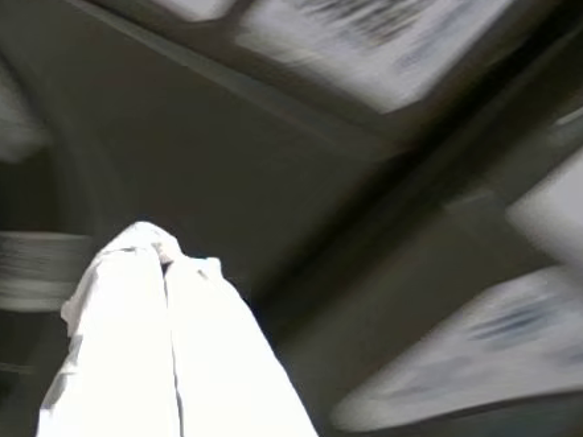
3D distance between the spot at column 46, row 11 and the spot at column 323, row 61 - 12.4 centimetres
extra camera distance the spot at column 417, row 106 compared to the spot at column 46, row 11 - 11.2 centimetres
further back: the spot at column 525, row 50 or the spot at column 323, row 61 - The spot at column 525, row 50
Euclidean the spot at column 164, row 143–the spot at column 525, row 50 - 18.0 centimetres
depth at the spot at column 50, row 48 - 33.7 centimetres
